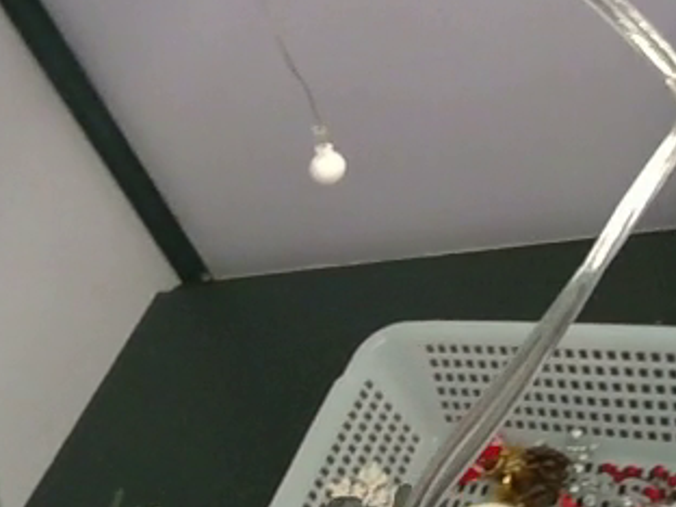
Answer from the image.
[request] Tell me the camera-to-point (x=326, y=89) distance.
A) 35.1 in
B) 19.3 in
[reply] A) 35.1 in
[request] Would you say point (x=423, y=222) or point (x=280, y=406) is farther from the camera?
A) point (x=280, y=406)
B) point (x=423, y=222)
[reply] B) point (x=423, y=222)
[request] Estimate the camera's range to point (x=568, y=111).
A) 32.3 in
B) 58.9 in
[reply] A) 32.3 in
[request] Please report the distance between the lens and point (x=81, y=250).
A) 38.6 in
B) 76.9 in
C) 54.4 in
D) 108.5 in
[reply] A) 38.6 in
